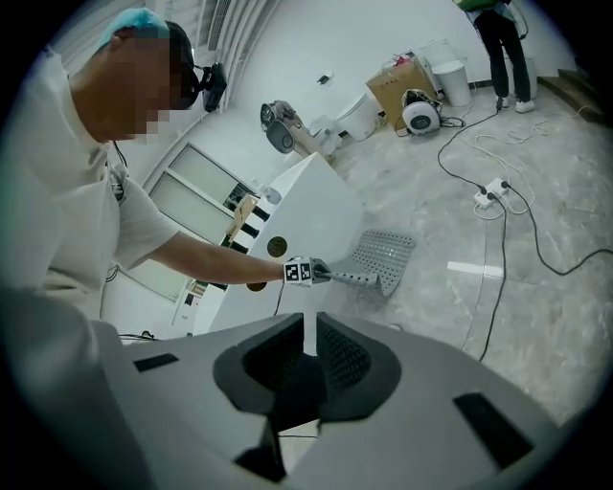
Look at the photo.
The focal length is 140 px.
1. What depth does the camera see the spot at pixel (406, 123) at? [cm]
Roughly 91.0 centimeters from the viewpoint.
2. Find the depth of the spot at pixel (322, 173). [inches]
31.6 inches, roughly.
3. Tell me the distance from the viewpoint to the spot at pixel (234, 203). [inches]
128.2 inches.
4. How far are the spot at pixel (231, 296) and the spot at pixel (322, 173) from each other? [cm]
They're about 82.1 centimeters apart.
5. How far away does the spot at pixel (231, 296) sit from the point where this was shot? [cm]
The camera is 62.5 centimeters from the spot at pixel (231, 296).
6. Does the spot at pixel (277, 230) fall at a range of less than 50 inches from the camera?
Yep
